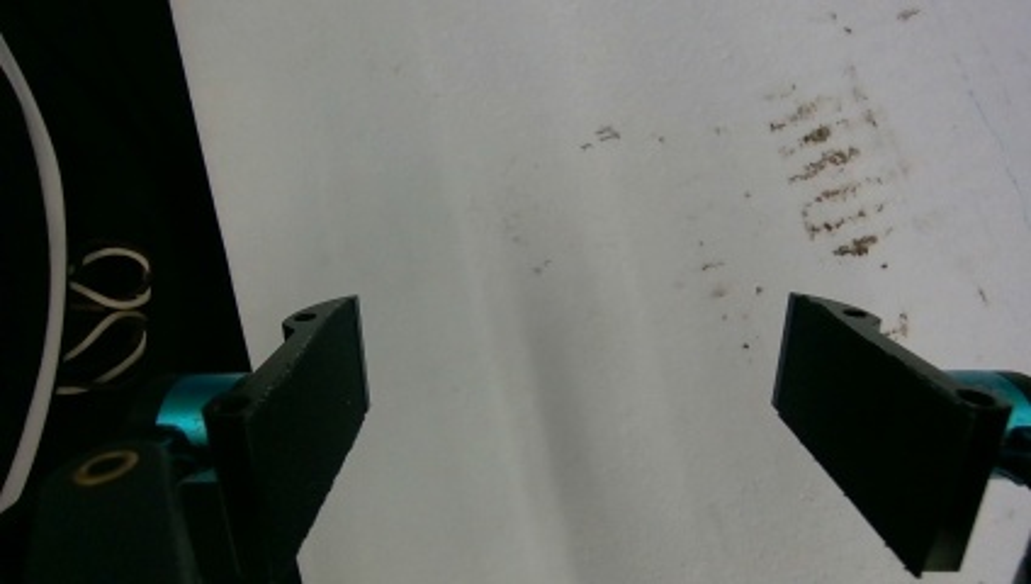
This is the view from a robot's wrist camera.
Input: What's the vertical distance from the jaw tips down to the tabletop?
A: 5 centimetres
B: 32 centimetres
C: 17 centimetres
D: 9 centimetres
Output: D
